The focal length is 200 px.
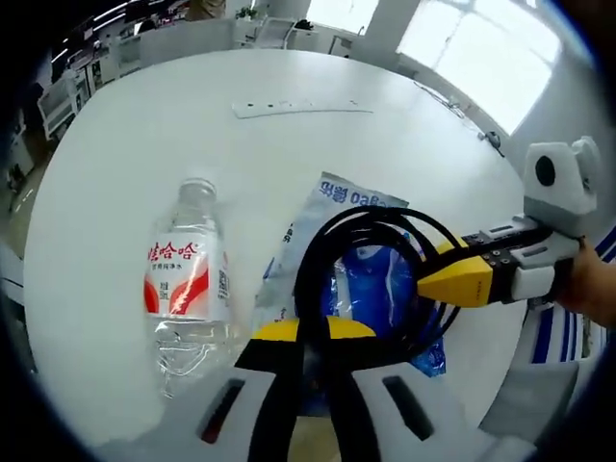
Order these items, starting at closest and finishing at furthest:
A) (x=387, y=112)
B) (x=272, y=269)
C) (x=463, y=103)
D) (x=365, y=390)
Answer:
(x=365, y=390)
(x=272, y=269)
(x=387, y=112)
(x=463, y=103)

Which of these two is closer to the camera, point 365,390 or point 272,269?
point 365,390

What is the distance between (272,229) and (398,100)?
0.631 meters

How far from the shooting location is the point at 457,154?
43.8 cm

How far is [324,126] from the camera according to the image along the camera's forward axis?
290 mm

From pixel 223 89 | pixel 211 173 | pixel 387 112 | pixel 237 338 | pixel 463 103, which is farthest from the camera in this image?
pixel 463 103

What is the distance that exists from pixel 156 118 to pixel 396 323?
41.6cm

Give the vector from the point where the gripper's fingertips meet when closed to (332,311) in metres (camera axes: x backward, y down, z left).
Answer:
(-0.012, 0.008, -0.016)

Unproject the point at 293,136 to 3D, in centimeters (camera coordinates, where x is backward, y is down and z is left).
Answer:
(-25.5, -12.6, 2.8)

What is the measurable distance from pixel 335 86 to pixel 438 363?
22.46 inches

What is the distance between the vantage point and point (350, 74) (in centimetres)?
55.2

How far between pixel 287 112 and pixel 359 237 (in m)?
0.264

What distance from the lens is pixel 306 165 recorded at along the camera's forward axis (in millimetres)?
231

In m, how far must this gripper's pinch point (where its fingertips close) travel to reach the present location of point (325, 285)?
0.022

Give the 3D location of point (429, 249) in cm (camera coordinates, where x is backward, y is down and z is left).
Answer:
(-12.4, 1.4, -8.1)

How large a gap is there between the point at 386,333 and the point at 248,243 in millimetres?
133

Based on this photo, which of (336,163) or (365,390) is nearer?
(365,390)

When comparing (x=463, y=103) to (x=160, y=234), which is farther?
(x=463, y=103)

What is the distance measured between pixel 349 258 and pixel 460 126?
3.453 feet

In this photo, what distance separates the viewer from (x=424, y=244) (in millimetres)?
126

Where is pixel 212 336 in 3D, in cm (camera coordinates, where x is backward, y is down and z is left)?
(-8.6, 5.6, 5.3)

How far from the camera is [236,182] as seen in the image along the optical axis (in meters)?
0.193

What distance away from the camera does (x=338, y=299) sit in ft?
0.460

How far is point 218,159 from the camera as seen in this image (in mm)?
202

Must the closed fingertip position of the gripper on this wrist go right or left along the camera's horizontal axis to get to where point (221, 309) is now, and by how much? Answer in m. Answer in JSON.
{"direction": "left", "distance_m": 0.048}

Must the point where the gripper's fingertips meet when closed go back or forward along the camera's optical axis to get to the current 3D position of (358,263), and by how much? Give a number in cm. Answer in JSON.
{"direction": "forward", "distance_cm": 2.9}

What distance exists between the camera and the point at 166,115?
0.738 feet
